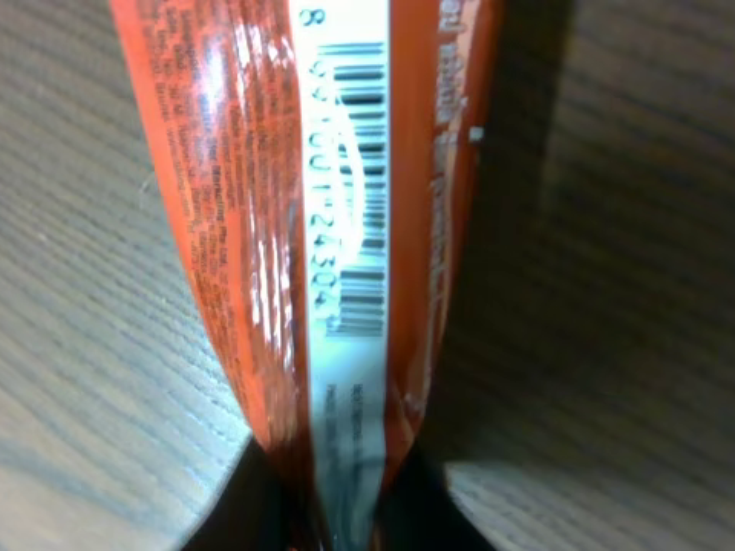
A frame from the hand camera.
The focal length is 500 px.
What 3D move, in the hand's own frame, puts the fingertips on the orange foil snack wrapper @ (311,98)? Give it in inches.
0.0 inches left, 2.6 inches up, 0.4 inches back
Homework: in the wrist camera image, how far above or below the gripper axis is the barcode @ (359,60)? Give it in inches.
2.7 inches up
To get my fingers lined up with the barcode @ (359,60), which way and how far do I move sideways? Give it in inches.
0.2 inches right
